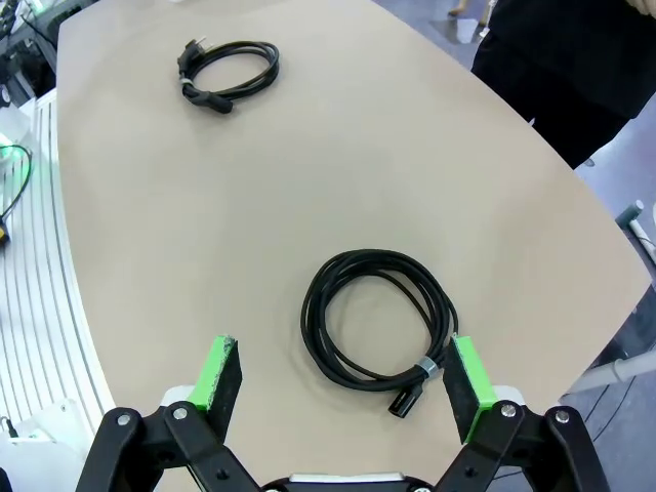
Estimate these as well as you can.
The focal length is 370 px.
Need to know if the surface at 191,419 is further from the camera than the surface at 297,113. No.
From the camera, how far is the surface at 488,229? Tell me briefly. The depth is 37.0 cm.
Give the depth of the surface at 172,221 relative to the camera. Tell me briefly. That's 37.9 cm.
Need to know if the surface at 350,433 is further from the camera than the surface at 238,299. No.
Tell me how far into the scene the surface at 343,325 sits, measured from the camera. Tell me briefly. 33.0 cm or so.
